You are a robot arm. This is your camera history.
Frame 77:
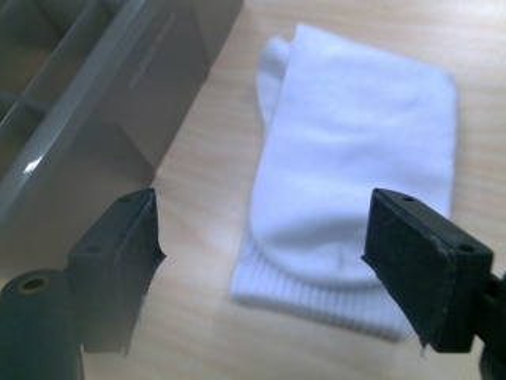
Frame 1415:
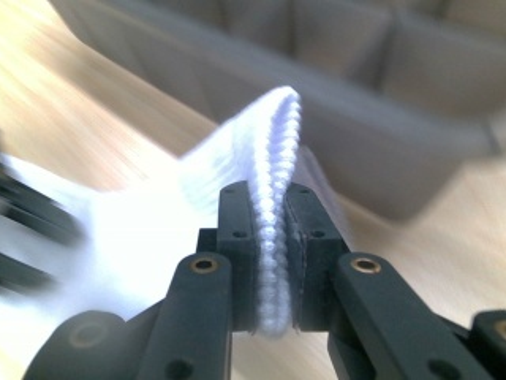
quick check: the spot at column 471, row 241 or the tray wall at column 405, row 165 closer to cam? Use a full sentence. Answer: Between the spot at column 471, row 241 and the tray wall at column 405, row 165, the lens is nearest to the tray wall at column 405, row 165.
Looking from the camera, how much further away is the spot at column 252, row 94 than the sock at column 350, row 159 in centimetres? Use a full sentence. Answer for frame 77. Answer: How much farther the spot at column 252, row 94 is than the sock at column 350, row 159 from the camera: 4.1 centimeters.
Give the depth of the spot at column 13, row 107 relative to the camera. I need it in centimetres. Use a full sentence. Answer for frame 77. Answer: The spot at column 13, row 107 sits 16.6 centimeters from the camera.
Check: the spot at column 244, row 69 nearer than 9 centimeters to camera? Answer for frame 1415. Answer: no
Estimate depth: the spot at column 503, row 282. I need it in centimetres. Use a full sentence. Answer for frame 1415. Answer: Seen from the camera, the spot at column 503, row 282 lies at a depth of 14.5 centimeters.
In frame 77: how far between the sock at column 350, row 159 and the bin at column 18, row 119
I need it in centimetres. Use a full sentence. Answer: The vector from the sock at column 350, row 159 to the bin at column 18, row 119 has a length of 15.8 centimeters.
